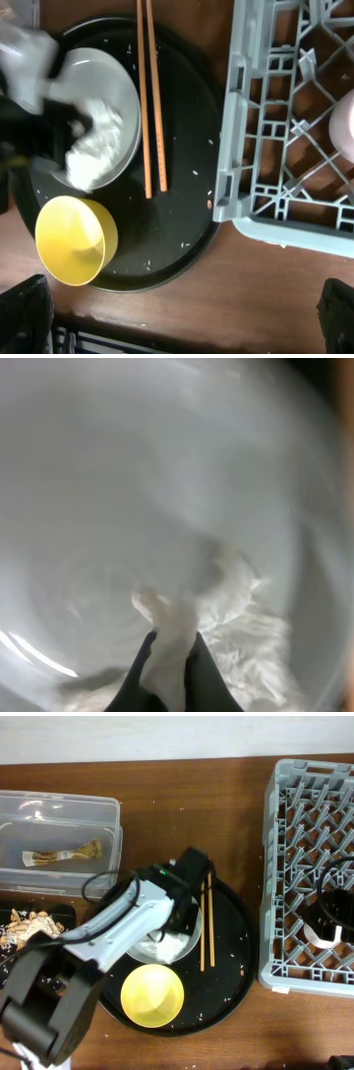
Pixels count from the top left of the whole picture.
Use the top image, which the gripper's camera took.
Prompt: At what distance from the camera does the point at (293, 180) appear? A rough figure will do. Reply in plain English.
Response: By my estimate, the point at (293, 180) is 325 millimeters from the camera.

Prompt: Which of the point at (300, 297) and the point at (115, 96) is at the front, depth-wise? Reply in plain English.
Response: Comparing the point at (300, 297) with the point at (115, 96), the nearer to the camera is the point at (300, 297).

Prompt: Straight-line distance, the point at (293, 180) to the point at (240, 330)? A rough figure will do. Reply in plain English.
Response: The real-world distance between the point at (293, 180) and the point at (240, 330) is approximately 197 millimeters.

Prompt: I'd like the distance from the camera to the point at (132, 140). A rough figure will do. Reply in plain English.
Response: In camera coordinates, the point at (132, 140) has a depth of 419 millimeters.

